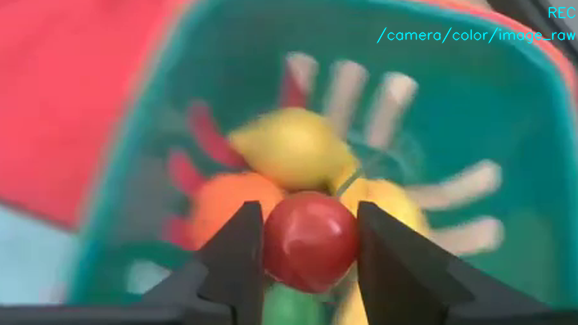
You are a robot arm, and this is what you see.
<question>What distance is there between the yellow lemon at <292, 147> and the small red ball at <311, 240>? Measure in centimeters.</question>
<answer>12.0 cm</answer>
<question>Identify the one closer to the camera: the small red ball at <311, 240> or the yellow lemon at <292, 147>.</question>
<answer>The small red ball</answer>
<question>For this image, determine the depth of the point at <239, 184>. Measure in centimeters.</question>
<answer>20.5 cm</answer>
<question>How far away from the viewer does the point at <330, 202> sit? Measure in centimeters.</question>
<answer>10.0 cm</answer>
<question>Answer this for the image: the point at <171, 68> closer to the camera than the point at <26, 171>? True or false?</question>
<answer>True</answer>
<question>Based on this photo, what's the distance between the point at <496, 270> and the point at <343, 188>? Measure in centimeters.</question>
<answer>7.9 cm</answer>
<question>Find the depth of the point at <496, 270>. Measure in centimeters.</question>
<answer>17.9 cm</answer>
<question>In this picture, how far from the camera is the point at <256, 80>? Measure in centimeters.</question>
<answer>22.5 cm</answer>
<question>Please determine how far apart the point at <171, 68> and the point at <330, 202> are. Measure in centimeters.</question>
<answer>9.1 cm</answer>
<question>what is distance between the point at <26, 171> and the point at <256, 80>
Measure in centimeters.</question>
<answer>14.2 cm</answer>
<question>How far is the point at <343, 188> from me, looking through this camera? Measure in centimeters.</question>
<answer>22.1 cm</answer>
